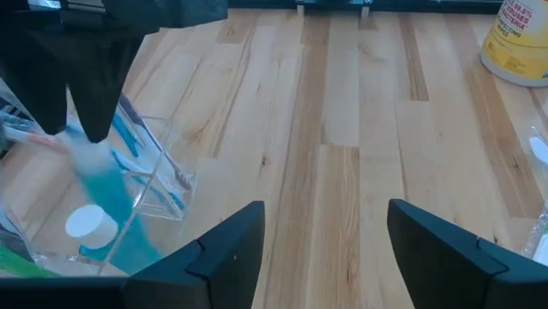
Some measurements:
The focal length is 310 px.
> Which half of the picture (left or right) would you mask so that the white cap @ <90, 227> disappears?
left
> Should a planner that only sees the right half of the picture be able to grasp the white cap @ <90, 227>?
no
